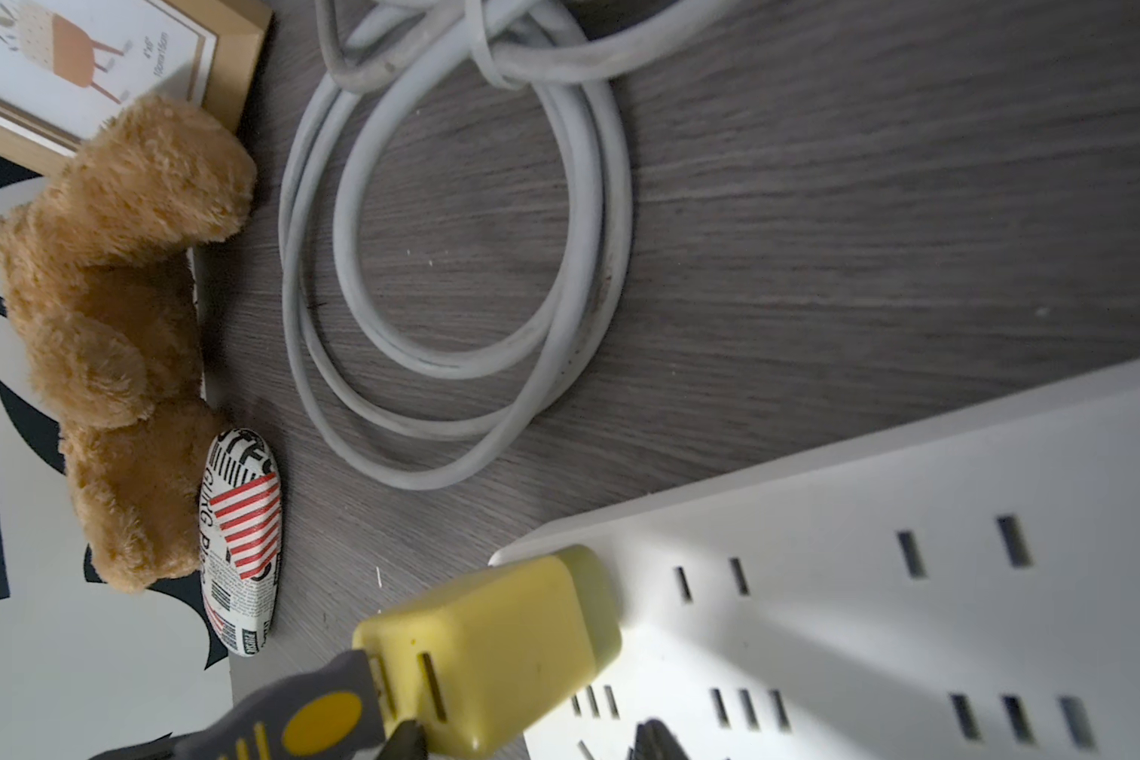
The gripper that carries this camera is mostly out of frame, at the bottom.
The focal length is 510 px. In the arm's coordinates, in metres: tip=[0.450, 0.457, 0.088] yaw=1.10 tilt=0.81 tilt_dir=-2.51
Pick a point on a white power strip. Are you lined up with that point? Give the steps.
White power strip: pixel (955, 624)
Spot straight below the gripper: (587, 710)
Error right in the image ≈ 0.055 m
Error up in the image ≈ 0.029 m
Image right, in the arm's axes = (cos(yaw), sin(yaw)) = (cos(1.10), sin(1.10)) = (0.454, 0.891)
Image up, in the arm's axes = (-sin(yaw), cos(yaw)) = (-0.891, 0.454)
Move = error right * image right + error up * image up = 0.055 * (0.454, 0.891) + 0.029 * (-0.891, 0.454) = (-0.001, 0.062) m
Goal = tip + move = (0.450, 0.457) + (-0.001, 0.062) = (0.449, 0.519) m
Distance to move = sqrt((-0.001)^2 + 0.062^2) = 0.062 m
Lined up (within 0.02 m)? 0.062 >= 0.02, so no
